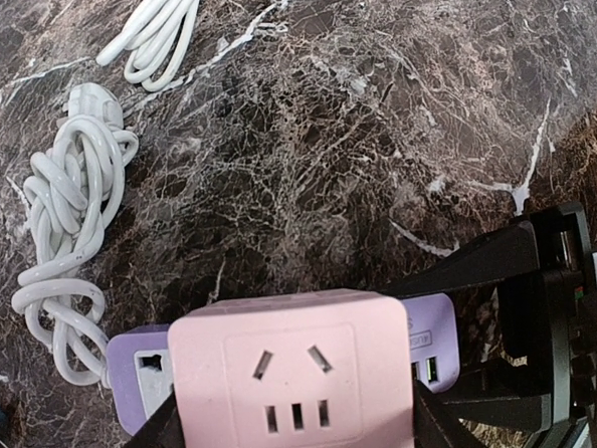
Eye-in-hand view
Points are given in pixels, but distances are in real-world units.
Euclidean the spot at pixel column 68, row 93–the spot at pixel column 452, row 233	10.9 inches.
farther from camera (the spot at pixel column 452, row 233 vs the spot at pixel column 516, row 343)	The spot at pixel column 452, row 233.
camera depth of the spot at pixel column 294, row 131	7.9 inches.
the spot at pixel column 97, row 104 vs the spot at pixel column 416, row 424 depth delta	3.2 inches.
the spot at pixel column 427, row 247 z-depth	7.6 inches.
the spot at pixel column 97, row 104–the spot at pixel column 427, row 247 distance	8.1 inches.
